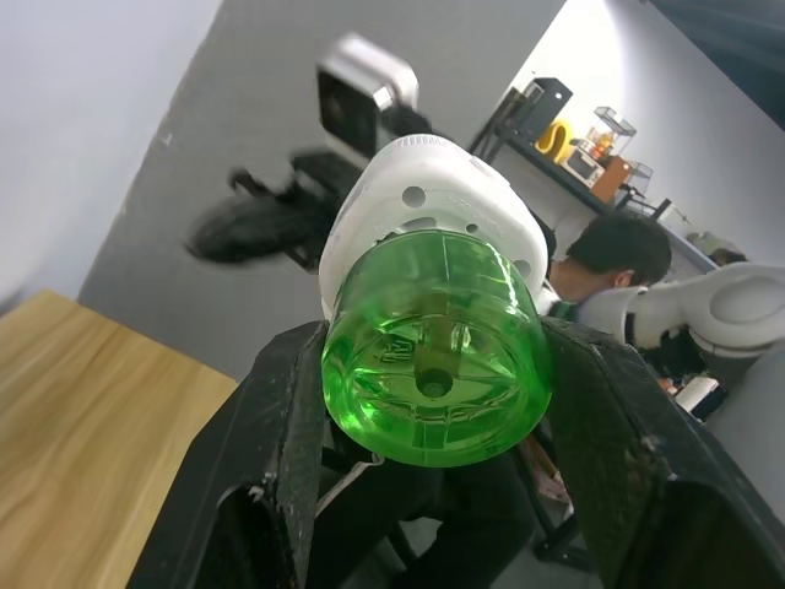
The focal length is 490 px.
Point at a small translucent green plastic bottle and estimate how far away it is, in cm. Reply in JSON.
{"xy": [437, 365], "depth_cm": 9.1}
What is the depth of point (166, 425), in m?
0.464
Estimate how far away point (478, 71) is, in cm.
62.0
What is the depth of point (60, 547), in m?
0.324
